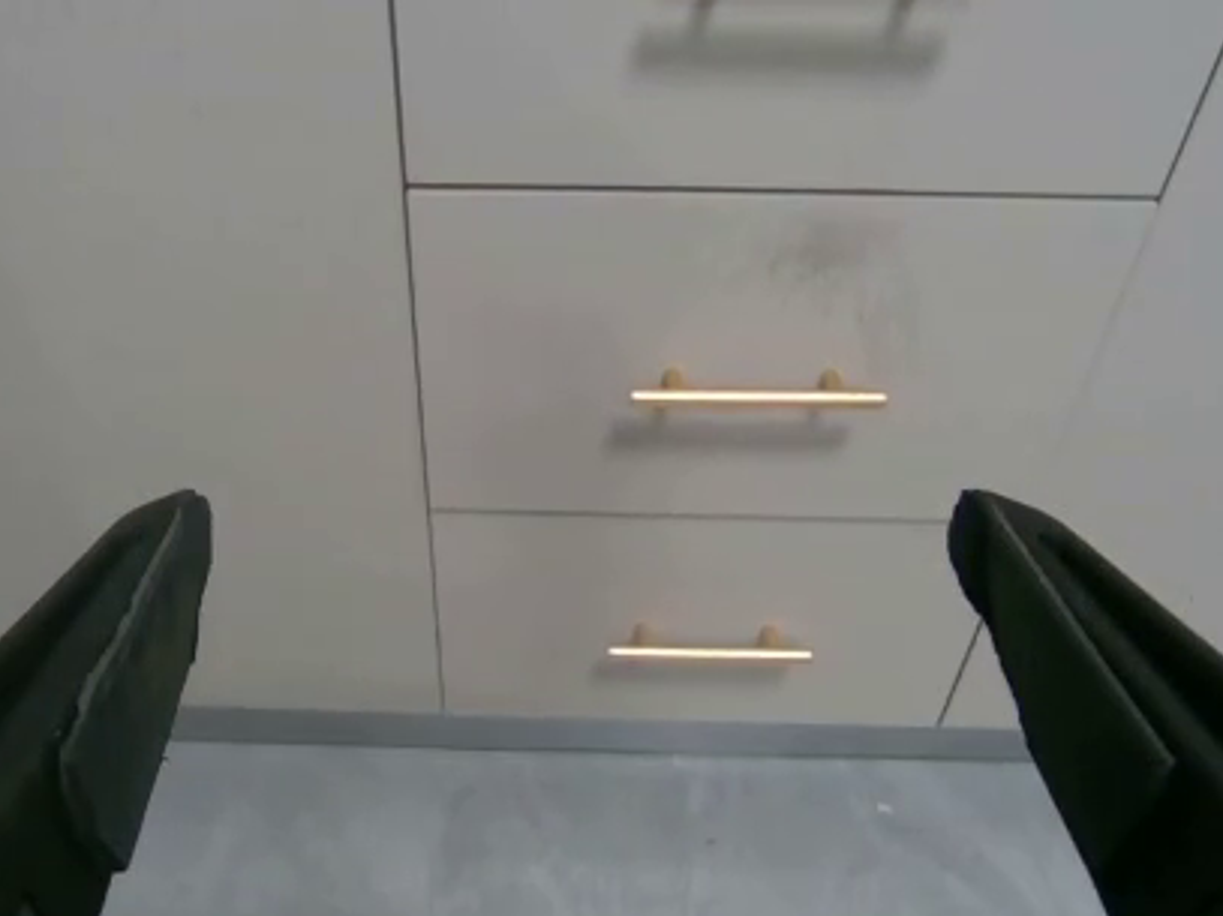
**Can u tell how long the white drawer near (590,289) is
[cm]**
42.2 cm end to end.

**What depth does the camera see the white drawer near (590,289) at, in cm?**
Somewhere near 58.7 cm.

